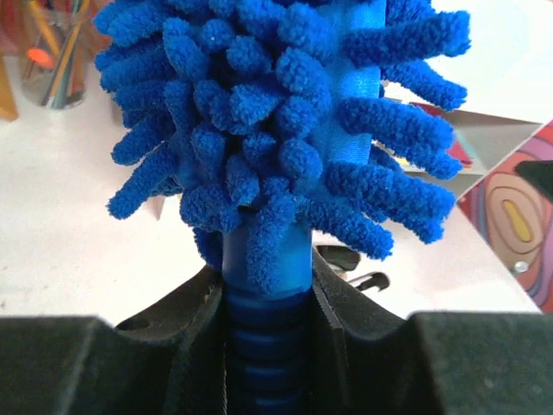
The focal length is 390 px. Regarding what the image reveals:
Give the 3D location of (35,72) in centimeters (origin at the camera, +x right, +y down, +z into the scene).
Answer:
(-32.7, -18.4, 51.3)

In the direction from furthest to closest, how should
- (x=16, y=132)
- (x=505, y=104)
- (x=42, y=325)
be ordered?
(x=505, y=104), (x=16, y=132), (x=42, y=325)

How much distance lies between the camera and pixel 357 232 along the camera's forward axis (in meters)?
0.088

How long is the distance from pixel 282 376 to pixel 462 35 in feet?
0.288

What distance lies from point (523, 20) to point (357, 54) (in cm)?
71.1

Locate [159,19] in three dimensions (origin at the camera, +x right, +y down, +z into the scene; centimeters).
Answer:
(-2.8, -4.5, 9.1)

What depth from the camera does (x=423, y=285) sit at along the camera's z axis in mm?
629

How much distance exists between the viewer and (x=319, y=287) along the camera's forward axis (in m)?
0.100

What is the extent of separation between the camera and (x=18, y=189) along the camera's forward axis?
1.487 ft

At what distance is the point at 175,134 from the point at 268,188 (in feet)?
0.093

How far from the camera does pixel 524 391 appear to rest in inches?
1.22

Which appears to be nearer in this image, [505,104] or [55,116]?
[55,116]

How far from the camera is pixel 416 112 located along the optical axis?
81 mm

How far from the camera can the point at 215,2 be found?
8.1 cm

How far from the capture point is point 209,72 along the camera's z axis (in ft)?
0.281

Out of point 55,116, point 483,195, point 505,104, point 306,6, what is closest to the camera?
point 306,6

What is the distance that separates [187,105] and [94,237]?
1.385 feet

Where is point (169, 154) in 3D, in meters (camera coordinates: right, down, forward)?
(-0.027, -0.013, 0.095)

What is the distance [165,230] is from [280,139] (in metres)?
0.443

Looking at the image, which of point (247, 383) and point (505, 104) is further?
point (505, 104)

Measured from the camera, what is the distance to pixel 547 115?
61.3 centimetres

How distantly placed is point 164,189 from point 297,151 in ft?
0.153

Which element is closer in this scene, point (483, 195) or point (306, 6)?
point (306, 6)
